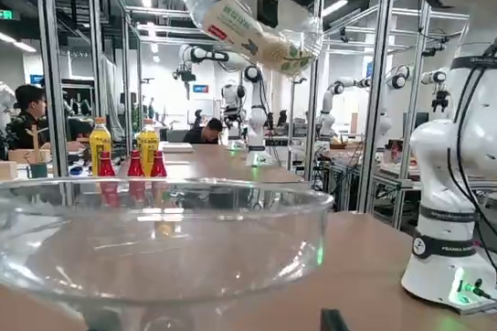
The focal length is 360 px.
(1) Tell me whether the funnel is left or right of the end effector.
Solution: Left
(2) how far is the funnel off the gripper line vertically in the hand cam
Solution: 4.4 centimetres up
